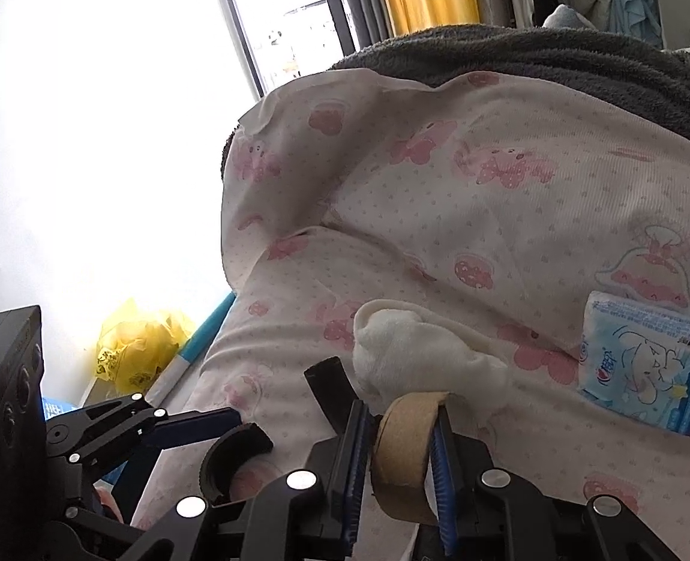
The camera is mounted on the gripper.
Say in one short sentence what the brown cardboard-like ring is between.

The brown ring is between the two jaws of the gripper.

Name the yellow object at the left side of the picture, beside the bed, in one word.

Bag

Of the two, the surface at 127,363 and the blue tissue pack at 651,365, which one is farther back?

My answer is the surface at 127,363.

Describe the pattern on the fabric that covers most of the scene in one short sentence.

It is pale pink with small dots and darker pink cartoon-like shapes.

